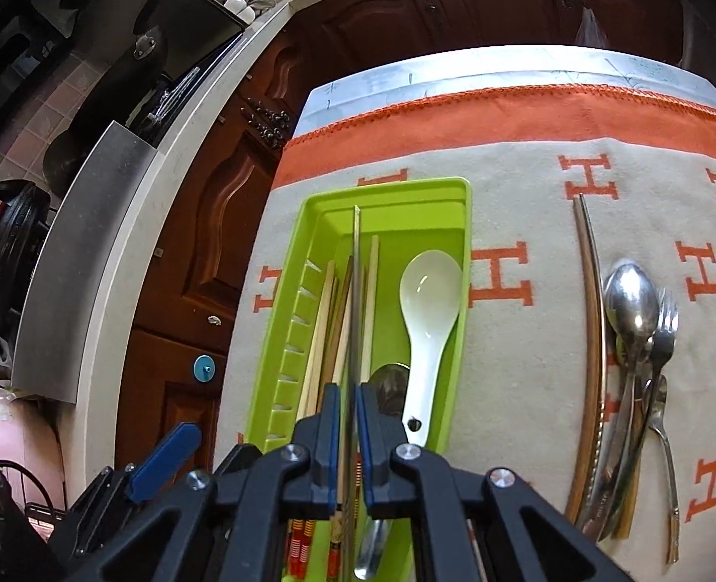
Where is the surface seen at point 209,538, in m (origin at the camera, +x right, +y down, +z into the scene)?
(-0.035, 0.059, 0.049)

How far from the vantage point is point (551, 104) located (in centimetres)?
20.7

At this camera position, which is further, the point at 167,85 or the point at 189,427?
the point at 167,85

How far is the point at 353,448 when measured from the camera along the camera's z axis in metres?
0.11

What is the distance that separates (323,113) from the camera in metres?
0.34

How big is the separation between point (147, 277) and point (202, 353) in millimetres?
127

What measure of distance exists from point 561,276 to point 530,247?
0.095ft

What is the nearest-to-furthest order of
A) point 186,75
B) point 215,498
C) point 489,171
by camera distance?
point 215,498
point 489,171
point 186,75

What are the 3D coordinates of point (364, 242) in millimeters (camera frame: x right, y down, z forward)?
(5, -37, 232)

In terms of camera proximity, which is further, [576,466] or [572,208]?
[572,208]

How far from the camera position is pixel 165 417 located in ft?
1.00

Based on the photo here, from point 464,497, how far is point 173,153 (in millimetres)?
419

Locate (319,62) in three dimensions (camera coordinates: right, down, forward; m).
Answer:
(-0.096, -0.612, 0.648)

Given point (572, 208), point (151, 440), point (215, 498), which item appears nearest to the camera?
point (215, 498)

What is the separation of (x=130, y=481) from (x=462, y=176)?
0.30 metres

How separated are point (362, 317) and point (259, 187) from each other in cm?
37.9

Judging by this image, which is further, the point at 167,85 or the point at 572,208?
the point at 167,85

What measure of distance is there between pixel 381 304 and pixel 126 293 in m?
0.26

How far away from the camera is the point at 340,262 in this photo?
23.4 centimetres

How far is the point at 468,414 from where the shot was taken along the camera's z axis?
0.527 feet

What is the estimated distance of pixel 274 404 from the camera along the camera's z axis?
18.4cm

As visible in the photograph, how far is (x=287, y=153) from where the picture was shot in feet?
1.09

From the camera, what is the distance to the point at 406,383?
0.17 metres
